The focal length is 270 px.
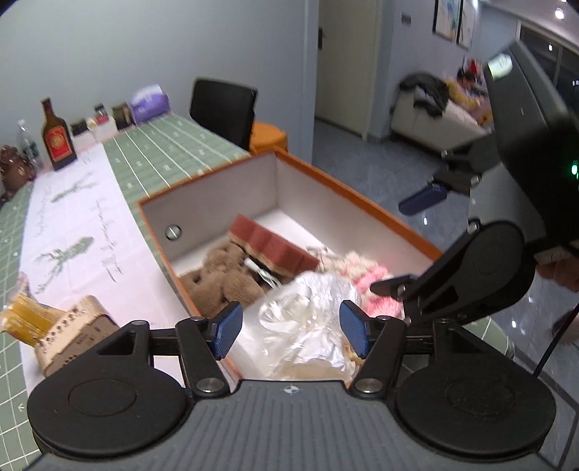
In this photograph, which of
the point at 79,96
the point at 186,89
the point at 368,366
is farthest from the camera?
the point at 186,89

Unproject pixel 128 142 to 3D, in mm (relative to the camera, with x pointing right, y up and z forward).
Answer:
(-527, 322, 718)

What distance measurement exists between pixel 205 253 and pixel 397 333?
0.339 m

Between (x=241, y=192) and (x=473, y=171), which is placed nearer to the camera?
(x=473, y=171)

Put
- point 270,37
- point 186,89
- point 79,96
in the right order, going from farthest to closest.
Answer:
point 270,37, point 186,89, point 79,96

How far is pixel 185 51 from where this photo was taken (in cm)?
85.0

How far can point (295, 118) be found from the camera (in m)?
1.484

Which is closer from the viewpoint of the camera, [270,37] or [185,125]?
[185,125]

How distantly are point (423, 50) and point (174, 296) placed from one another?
9.709 feet

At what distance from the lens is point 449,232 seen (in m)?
1.547

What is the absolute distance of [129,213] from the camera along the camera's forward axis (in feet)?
1.493

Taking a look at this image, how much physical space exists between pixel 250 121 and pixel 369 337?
0.698 meters

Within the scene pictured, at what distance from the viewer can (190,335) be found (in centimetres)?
8.8

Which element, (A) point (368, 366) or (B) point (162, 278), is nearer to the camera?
(A) point (368, 366)

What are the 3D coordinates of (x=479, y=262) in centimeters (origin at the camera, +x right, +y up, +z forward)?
(9.7, -1.0, 11.4)

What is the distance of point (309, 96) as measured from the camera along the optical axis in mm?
1448

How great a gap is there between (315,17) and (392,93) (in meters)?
1.262

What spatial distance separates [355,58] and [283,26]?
50.69 inches

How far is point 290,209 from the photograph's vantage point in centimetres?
43.2

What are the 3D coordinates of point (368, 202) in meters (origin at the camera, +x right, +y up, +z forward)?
(0.087, 0.044, 0.292)

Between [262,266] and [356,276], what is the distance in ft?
0.343

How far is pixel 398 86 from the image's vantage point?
2.057 m

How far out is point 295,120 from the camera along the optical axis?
1492 millimetres
